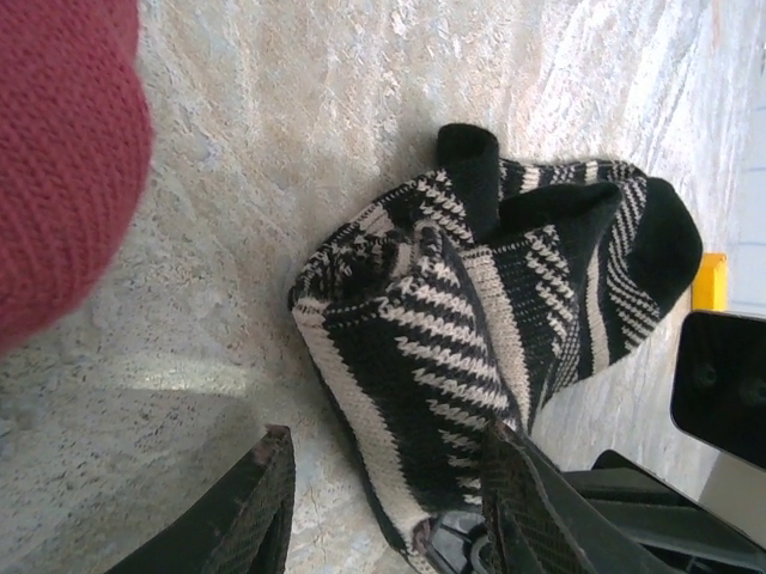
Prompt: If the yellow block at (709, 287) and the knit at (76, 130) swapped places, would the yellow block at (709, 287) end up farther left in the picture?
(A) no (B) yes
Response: (B)

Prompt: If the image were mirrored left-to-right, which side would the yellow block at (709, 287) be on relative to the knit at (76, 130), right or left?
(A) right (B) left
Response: (B)

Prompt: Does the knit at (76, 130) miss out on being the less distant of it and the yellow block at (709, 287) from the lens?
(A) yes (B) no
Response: (B)

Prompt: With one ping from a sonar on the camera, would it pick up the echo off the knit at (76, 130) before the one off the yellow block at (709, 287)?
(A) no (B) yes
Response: (B)

